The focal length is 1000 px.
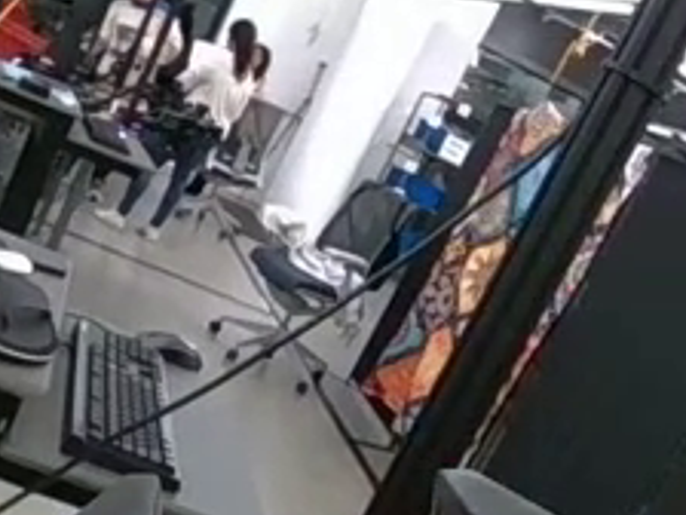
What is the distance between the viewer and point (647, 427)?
3.560m

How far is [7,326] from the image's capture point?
47.53 inches

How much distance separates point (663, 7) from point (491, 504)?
64.9 centimetres

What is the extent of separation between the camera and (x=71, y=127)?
3382mm

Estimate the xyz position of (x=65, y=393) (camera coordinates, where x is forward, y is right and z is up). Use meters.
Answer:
(1.323, -0.383, -0.187)

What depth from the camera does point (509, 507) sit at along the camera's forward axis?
0.095 meters

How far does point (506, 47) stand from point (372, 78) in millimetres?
765

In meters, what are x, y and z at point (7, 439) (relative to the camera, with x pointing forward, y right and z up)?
(1.149, -0.406, -0.220)

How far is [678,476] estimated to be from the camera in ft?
11.031

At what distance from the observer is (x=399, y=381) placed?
200.00 inches

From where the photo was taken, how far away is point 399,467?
0.744 metres

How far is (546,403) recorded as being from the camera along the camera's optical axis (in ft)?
13.272

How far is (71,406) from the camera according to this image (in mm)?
1276

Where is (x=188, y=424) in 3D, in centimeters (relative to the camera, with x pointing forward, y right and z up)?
(146.0, -23.4, -25.0)
